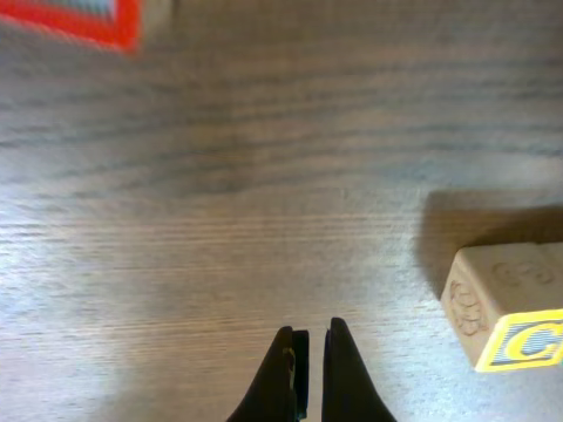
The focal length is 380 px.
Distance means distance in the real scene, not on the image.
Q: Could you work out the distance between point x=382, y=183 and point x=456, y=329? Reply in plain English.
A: My estimate is 6.2 cm.
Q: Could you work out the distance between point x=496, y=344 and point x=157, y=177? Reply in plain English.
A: My estimate is 11.2 cm.
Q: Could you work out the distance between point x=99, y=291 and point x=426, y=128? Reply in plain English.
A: My estimate is 11.5 cm.
